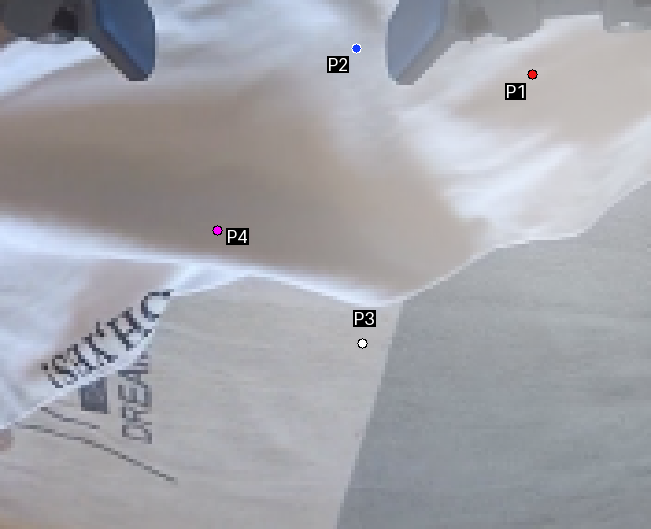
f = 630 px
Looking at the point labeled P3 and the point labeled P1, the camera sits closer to the point labeled P1.
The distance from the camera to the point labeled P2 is 18.6 cm.
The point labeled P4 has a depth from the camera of 20.7 cm.
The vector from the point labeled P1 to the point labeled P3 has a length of 12.4 cm.
